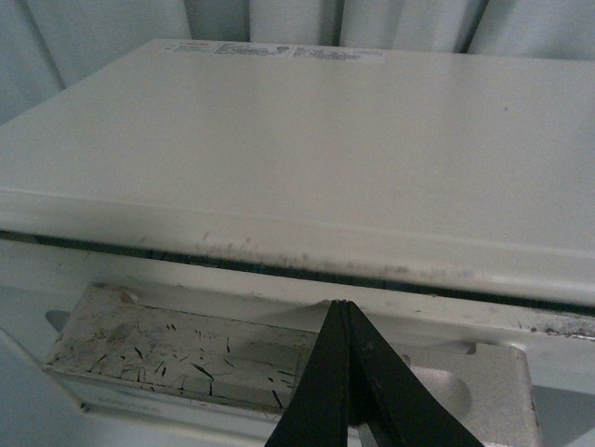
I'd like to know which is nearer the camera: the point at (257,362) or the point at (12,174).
The point at (257,362).
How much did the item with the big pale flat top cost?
Can't tell from the photo.
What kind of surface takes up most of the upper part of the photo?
It is a broad, flat, pale surface with a rounded front edge.
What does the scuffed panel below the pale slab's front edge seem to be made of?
It seems to be made of painted or coated metal, though it could be plastic.
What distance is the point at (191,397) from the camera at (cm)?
9.0 cm.
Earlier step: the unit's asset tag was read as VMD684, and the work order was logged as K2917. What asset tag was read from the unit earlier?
The asset tag was read as VMD684.
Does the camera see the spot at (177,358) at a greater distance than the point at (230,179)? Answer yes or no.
No.
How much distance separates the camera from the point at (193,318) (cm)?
10.7 cm.
